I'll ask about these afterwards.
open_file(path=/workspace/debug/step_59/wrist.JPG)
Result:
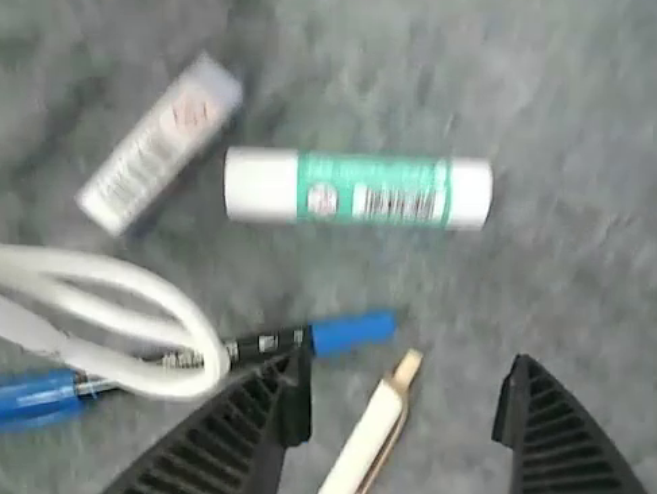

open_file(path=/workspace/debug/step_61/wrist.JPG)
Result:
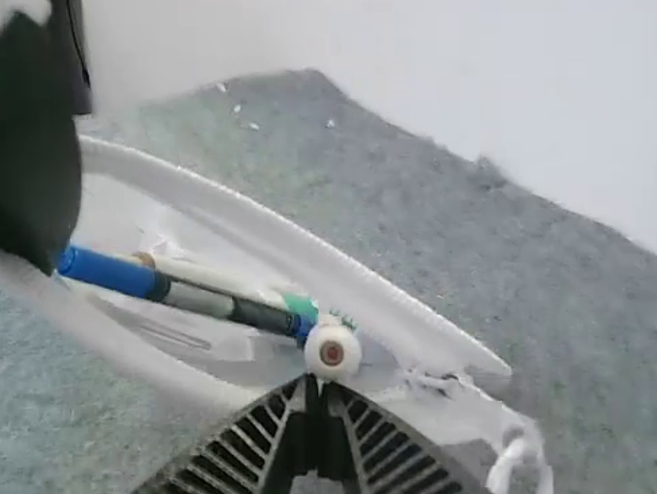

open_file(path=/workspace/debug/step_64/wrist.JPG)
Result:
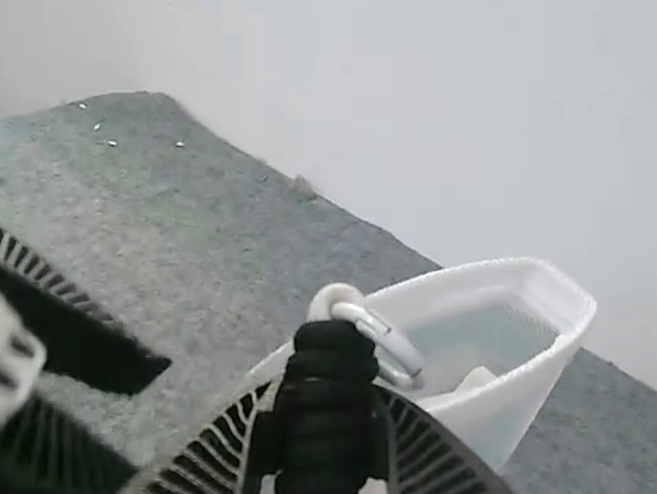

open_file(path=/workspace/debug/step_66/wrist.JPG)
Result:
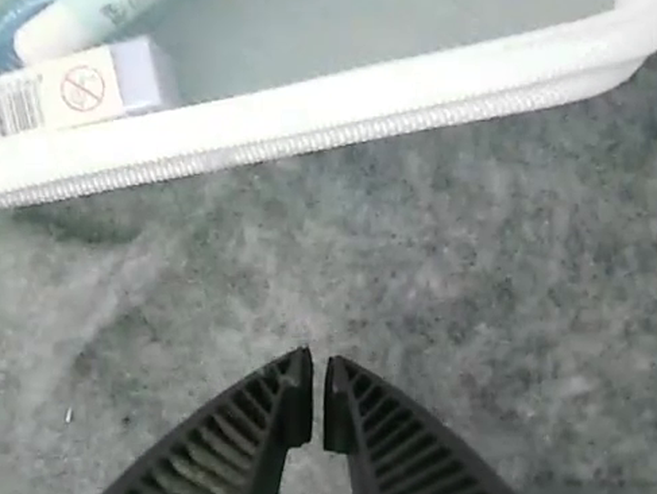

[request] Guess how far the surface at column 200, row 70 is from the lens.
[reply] Roughly 185 mm
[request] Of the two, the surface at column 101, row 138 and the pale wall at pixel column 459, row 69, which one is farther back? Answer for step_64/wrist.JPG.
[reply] The surface at column 101, row 138
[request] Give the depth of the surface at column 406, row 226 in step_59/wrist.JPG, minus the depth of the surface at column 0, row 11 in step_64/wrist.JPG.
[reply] -747 mm
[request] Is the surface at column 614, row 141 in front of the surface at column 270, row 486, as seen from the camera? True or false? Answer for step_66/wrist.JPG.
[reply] False
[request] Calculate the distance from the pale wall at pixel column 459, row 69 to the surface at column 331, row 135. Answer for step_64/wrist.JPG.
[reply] Roughly 161 mm
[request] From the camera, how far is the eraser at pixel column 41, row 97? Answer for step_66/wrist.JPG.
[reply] Roughly 169 mm
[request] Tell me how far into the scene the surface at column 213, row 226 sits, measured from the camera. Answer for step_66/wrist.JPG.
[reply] Roughly 192 mm
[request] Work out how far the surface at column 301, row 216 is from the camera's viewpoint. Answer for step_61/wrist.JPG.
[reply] Roughly 423 mm
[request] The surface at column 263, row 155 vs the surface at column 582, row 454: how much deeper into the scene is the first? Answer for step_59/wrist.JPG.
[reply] Roughly 106 mm
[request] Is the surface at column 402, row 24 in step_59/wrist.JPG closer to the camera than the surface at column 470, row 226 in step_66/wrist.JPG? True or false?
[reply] False
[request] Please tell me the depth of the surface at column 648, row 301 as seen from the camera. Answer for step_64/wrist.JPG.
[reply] Roughly 483 mm
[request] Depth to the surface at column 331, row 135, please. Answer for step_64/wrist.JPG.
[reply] Roughly 630 mm
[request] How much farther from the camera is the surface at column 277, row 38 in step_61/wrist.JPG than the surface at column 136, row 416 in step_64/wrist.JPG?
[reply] 293 mm
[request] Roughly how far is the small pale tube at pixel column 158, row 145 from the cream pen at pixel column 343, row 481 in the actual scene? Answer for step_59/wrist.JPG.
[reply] Roughly 122 mm
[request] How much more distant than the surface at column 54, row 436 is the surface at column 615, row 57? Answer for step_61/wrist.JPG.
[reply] Roughly 122 mm
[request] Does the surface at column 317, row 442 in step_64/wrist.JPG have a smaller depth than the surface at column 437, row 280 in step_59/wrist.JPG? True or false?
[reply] True
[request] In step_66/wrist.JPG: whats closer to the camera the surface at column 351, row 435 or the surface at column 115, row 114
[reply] The surface at column 351, row 435
